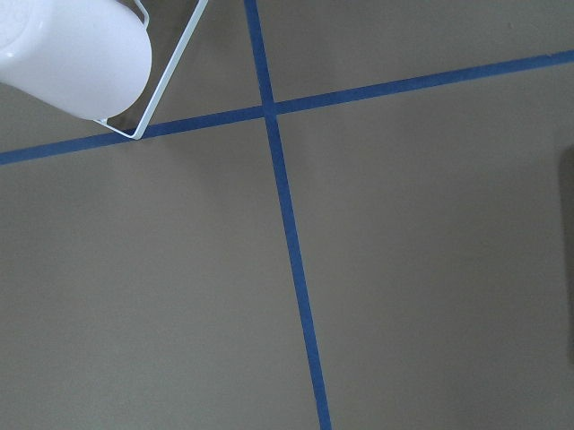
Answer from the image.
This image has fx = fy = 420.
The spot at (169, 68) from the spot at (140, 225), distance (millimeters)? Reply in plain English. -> The straight-line distance between the spot at (169, 68) and the spot at (140, 225) is 132 millimeters.
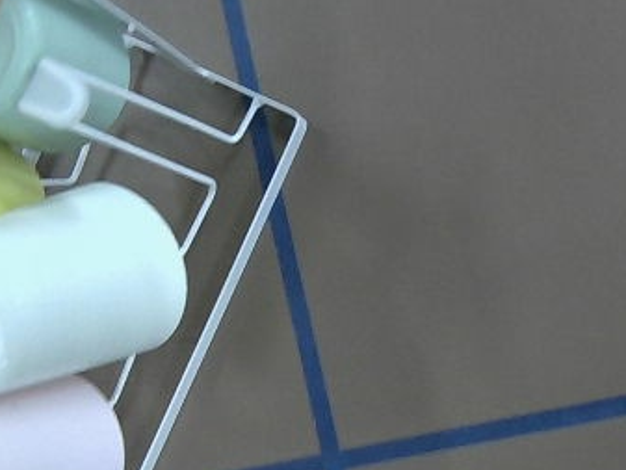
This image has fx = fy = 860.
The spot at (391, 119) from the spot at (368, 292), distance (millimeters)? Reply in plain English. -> The straight-line distance between the spot at (391, 119) and the spot at (368, 292) is 87 millimeters.
